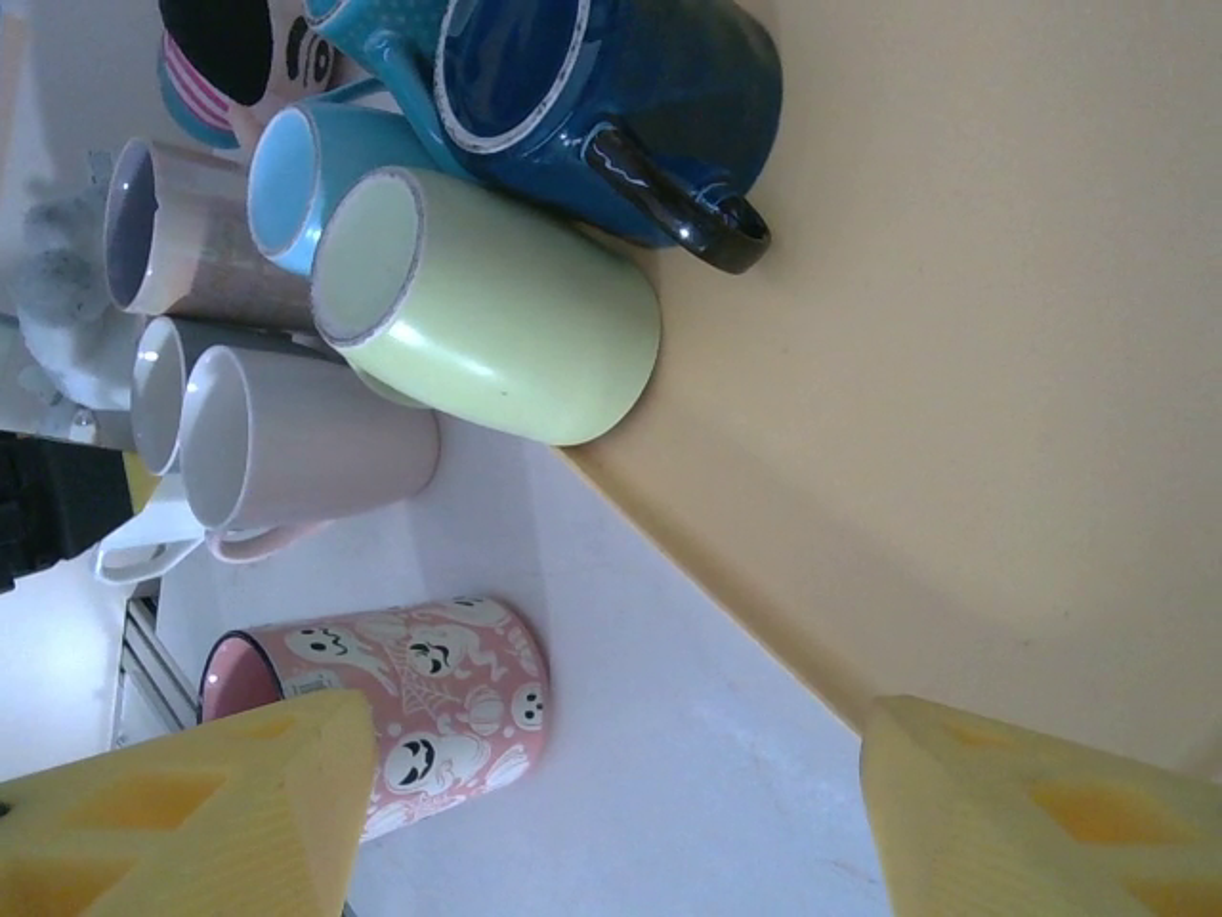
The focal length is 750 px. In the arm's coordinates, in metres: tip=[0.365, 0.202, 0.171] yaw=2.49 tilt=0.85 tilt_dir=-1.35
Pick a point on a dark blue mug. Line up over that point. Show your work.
Dark blue mug: at (611, 86)
Where the gripper would land: (978, 597)
Error right in the image: about -0.074 m
Error up in the image: about 0.141 m
Image right, in the arm's axes = (cos(yaw), sin(yaw)) = (cos(2.49), sin(2.49)) = (-0.795, 0.606)
Image up, in the arm's axes = (-sin(yaw), cos(yaw)) = (-0.606, -0.795)
Move = error right * image right + error up * image up = -0.074 * (-0.795, 0.606) + 0.141 * (-0.606, -0.795) = (-0.027, -0.157) m
Goal = tip + move = (0.365, 0.202) + (-0.027, -0.157) = (0.338, 0.045) m
Length of the move = sqrt((-0.027)^2 + (-0.157)^2) = 0.159 m
Lined up before the move (within 0.02 m)? 0.159 >= 0.02, so no
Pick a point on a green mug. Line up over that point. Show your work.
Green mug: at (487, 316)
Where the gripper would land: (978, 597)
Error right in the image: about -0.117 m
Error up in the image: about 0.081 m
Image right, in the arm's axes = (cos(yaw), sin(yaw)) = (cos(2.49), sin(2.49)) = (-0.795, 0.606)
Image up, in the arm's axes = (-sin(yaw), cos(yaw)) = (-0.606, -0.795)
Move = error right * image right + error up * image up = -0.117 * (-0.795, 0.606) + 0.081 * (-0.606, -0.795) = (0.044, -0.135) m
Goal = tip + move = (0.365, 0.202) + (0.044, -0.135) = (0.409, 0.067) m
Length of the move = sqrt(0.044^2 + (-0.135)^2) = 0.142 m
Lined up before the move (within 0.02 m)? 0.142 >= 0.02, so no
